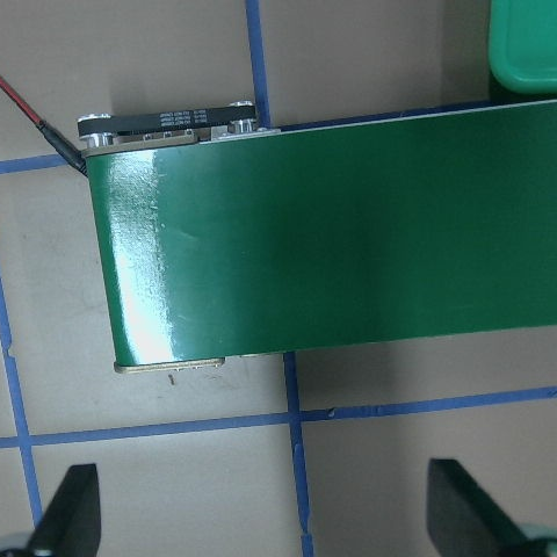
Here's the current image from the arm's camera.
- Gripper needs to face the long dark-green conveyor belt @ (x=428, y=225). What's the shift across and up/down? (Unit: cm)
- Right 12.8 centimeters / up 7.1 centimeters
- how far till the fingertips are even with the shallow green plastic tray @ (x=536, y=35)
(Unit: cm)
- 26.9 centimeters
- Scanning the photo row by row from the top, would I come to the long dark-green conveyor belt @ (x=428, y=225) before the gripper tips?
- Yes
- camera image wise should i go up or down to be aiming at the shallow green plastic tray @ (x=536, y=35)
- Up
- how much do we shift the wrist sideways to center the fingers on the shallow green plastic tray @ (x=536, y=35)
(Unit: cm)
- Right 22.6 centimeters
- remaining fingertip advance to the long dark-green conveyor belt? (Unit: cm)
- 21.2 centimeters
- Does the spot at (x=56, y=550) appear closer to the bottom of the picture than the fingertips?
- Yes
